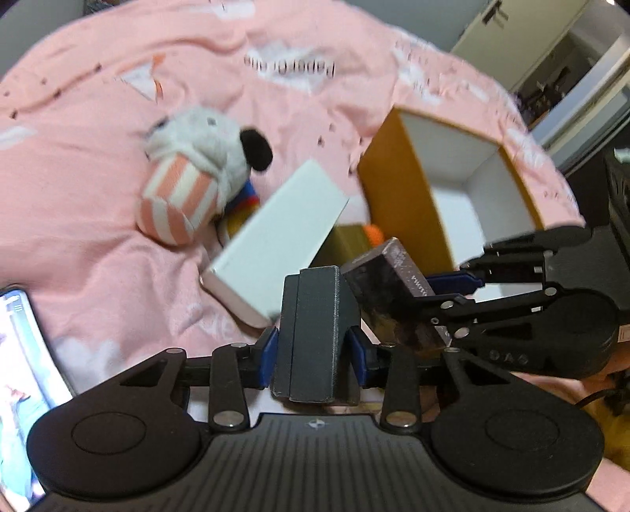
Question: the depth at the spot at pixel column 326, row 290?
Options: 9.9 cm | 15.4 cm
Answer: 15.4 cm

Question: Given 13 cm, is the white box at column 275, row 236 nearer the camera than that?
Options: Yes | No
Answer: No

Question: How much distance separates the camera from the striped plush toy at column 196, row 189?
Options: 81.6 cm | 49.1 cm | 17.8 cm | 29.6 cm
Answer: 17.8 cm

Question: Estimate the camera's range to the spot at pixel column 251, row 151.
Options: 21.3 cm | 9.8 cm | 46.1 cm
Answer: 21.3 cm

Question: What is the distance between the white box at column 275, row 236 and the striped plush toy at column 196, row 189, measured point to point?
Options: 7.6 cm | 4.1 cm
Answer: 7.6 cm

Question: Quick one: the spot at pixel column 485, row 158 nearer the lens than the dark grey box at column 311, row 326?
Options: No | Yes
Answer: No

